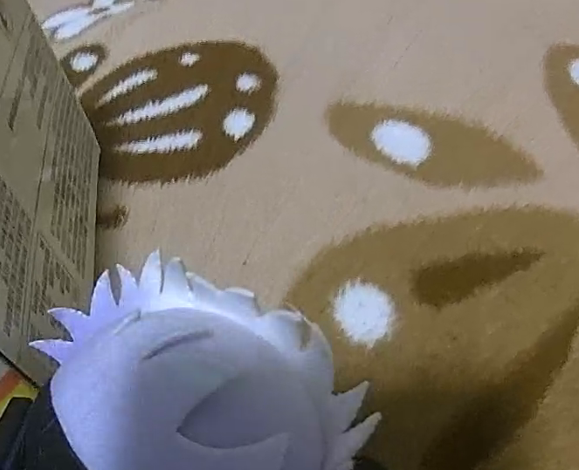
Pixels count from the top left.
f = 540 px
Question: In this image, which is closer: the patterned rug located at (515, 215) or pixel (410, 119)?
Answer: the patterned rug located at (515, 215)

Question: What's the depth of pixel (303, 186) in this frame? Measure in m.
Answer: approx. 0.211 m

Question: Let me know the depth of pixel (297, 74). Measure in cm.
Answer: approx. 26.2 cm

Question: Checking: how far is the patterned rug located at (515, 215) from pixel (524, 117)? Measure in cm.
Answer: approx. 6.3 cm

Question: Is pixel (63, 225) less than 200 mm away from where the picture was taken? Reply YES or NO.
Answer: YES

